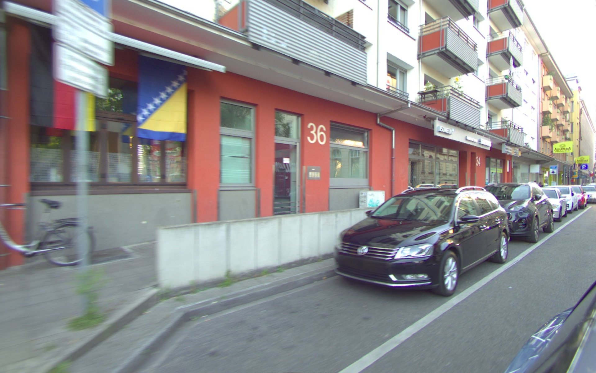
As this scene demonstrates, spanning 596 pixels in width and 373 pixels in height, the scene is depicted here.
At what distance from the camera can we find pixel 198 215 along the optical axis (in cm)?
671

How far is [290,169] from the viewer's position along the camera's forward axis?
30.9ft

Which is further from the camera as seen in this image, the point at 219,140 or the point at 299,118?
the point at 299,118

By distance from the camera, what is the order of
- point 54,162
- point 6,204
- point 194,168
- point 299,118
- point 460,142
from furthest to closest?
point 460,142
point 299,118
point 194,168
point 54,162
point 6,204

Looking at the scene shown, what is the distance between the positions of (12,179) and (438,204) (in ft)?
25.9

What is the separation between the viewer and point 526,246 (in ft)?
24.6

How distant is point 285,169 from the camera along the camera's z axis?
10.4 metres

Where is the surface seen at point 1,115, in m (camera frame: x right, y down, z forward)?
(-4.22, -0.93, 4.44)

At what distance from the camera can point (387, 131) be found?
1206cm

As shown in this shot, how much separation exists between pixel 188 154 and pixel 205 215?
4.49 ft

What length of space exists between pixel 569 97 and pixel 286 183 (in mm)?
61055

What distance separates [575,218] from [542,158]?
2616 centimetres

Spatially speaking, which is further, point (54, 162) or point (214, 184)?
point (214, 184)

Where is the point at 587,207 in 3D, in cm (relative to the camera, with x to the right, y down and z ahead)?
(1833, 145, 1925)

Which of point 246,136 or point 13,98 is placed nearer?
point 13,98

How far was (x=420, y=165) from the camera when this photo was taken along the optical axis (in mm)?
46075

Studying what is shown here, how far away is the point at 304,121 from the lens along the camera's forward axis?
8.93m

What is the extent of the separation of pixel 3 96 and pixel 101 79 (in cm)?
265

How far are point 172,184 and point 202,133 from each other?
1.25 m

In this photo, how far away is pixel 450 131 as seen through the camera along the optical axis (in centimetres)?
1310

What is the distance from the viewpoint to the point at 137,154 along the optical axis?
6.21 metres

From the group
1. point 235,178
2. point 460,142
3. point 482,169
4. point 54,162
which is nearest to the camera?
point 54,162

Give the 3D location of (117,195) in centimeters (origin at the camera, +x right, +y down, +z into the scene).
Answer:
(-330, 23, 577)
